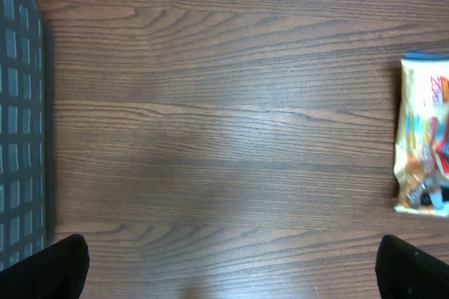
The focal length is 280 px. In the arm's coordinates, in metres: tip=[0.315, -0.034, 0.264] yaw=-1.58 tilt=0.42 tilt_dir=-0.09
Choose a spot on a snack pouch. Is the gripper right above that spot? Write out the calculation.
Snack pouch: pixel (447, 110)
Where the gripper would land: (218, 171)
Offset right in the image: about 0.293 m
Offset up in the image: about 0.083 m
Image right, in the arm's axes = (cos(yaw), sin(yaw)) = (cos(-1.58), sin(-1.58)) = (-0.009, -1.000)
Image up, in the arm's axes = (-sin(yaw), cos(yaw)) = (1.000, -0.009)
Move = offset right * image right + offset up * image up = 0.293 * (-0.009, -1.000) + 0.083 * (1.000, -0.009) = (0.080, -0.294) m
Goal = tip + move = (0.315, -0.034) + (0.080, -0.294) = (0.395, -0.328) m
Length of the move = sqrt(0.080^2 + (-0.294)^2) = 0.305 m
Lined up (within 0.02 m)? 0.305 >= 0.02, so no
